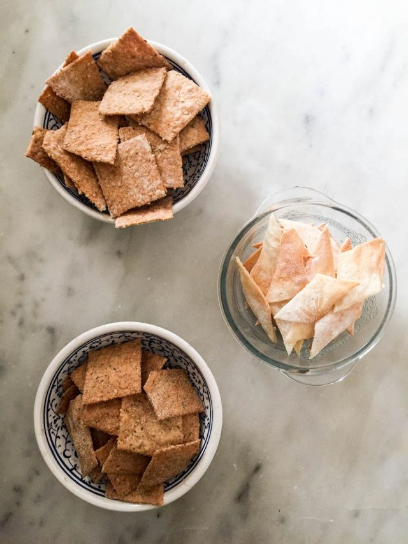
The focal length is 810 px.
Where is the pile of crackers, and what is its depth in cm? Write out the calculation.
Position in the image: (121, 129)
Opposite edges: (115, 41), (129, 225)
Span in pixels = sqrt((129 - 115)**2 + (225 - 41)**2) = 185 px
True span ~ 13.3 cm
Depth = focal length * true span / span in pixels = 810 * 13.3 / 185 = 58.2 cm
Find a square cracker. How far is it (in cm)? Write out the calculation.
Position in the image: (74, 168)
Opposite edges: (47, 132), (105, 208)
Span in pixels = sqrt((105 - 47)**2 + (208 - 132)**2) = 96 px
True span ~ 6.9 cm
Depth = focal length * true span / span in pixels = 810 * 6.9 / 96 = 58.2 cm
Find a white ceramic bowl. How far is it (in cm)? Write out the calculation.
Position in the image: (60, 436)
Opposite edges: (36, 439), (213, 377)
Span in pixels = sqrt((213 - 36)**2 + (439 - 377)**2) = 188 px
True span ~ 13.6 cm
Depth = focal length * true span / span in pixels = 810 * 13.6 / 188 = 58.6 cm
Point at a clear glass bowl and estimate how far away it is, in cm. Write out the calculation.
Position in the image: (343, 344)
Opposite edges: (285, 189), (324, 384)
Span in pixels = sqrt((324 - 285)**2 + (384 - 189)**2) = 199 px
True span ~ 14.4 cm
Depth = focal length * true span / span in pixels = 810 * 14.4 / 199 = 58.6 cm
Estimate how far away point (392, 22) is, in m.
0.64
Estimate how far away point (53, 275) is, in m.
0.64
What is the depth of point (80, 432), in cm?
58.7
